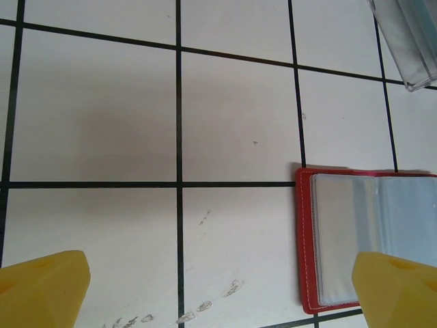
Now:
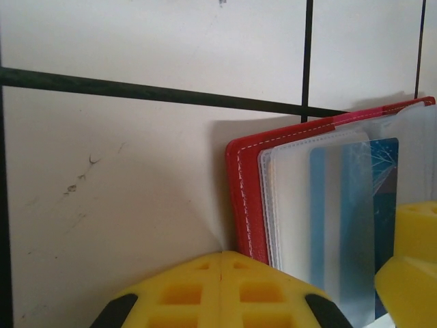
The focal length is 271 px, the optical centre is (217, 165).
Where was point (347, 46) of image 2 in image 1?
[329, 147]
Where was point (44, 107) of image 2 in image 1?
[193, 193]
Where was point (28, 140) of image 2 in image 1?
[188, 205]
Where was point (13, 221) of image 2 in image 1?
[184, 233]
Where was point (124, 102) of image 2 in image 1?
[219, 189]
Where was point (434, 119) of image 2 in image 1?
[408, 179]
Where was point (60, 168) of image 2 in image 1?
[198, 214]
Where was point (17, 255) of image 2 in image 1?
[184, 246]
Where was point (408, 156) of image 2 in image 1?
[384, 205]
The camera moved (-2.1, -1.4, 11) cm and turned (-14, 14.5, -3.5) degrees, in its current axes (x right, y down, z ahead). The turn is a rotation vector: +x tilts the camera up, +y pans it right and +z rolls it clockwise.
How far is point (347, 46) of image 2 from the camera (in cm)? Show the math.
Same point in image 1: (329, 147)
Lens distortion: small
Without the rotation = (329, 147) rotated by (14, -14.5, 3.5) degrees = (260, 86)
Disparity in x = 260 - 347 = -87 px
Pixels from centre = 260 - 217 = 43 px
Depth = (focal length * move right - pixels from centre * move ahead) / disparity = (271 * (-2.1) - 43 * 11) / (-87) = (-569.1 - 473) / (-87) = -1042.1 / (-87) = 12.0 cm
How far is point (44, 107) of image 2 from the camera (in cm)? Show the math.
Same point in image 1: (193, 193)
Lens distortion: small
Without the rotation = (193, 193) rotated by (14, -14.5, 3.5) degrees = (120, 122)
Disparity in x = 120 - 44 = 76 px
Pixels from centre = 120 - 217 = -97 px
Depth = (focal length * move right - pixels from centre * move ahead) / disparity = (271 * (-2.1) - (-97) * 11) / 76 = (-569.1 - (-1067)) / 76 = 497.9 / 76 = 6.6 cm
